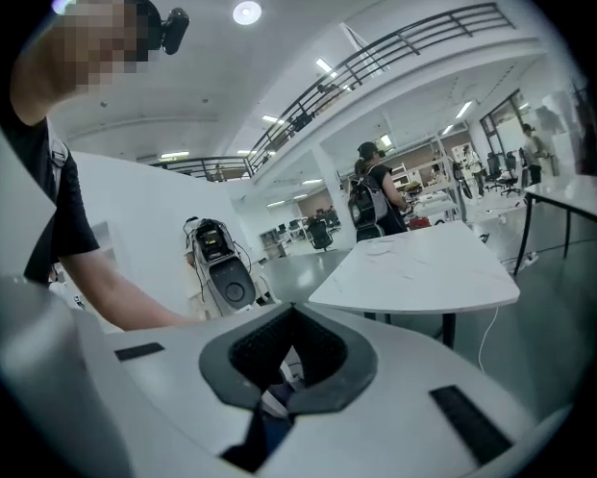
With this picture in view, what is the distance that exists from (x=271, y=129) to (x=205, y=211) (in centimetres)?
304.3

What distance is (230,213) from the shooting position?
224.5 centimetres

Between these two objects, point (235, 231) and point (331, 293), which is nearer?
point (331, 293)

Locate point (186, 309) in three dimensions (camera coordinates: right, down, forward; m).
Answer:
(-1.209, 0.776, 1.269)

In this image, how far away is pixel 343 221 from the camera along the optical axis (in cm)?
304.5

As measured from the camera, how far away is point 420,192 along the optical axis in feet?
6.475

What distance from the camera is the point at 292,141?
2.889 m

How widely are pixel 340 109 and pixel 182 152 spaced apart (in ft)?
20.953

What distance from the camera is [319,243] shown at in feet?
13.395

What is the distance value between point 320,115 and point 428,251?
301.1 cm

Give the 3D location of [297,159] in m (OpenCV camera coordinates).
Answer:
(-0.020, -1.887, 3.160)

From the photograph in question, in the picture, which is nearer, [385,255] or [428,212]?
[385,255]

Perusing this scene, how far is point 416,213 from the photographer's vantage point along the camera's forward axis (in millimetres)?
2165

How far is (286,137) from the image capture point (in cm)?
326.7

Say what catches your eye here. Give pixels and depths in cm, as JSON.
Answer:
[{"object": "table", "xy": [424, 275], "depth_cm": 40.8}]

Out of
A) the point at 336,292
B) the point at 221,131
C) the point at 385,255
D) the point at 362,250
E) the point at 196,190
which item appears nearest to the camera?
the point at 336,292

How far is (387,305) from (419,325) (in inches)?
36.60

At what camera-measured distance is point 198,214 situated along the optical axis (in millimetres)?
1768
